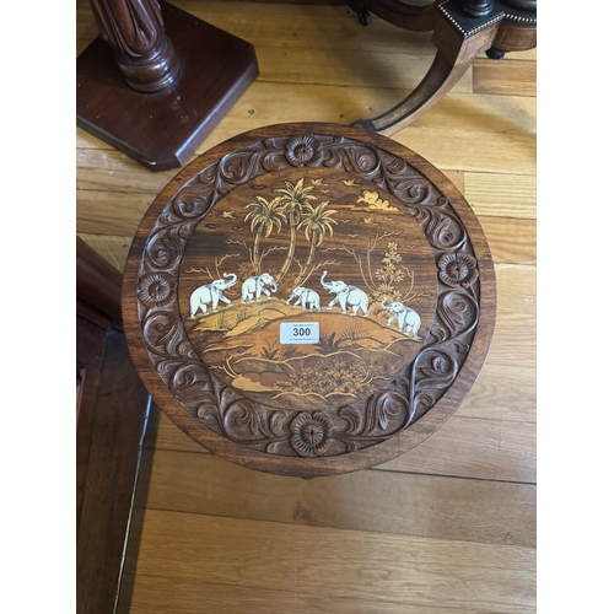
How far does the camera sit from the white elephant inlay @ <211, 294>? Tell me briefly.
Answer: The camera is 94.9 centimeters from the white elephant inlay @ <211, 294>.
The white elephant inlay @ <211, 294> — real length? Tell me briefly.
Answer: Somewhere around 6.7 centimeters.
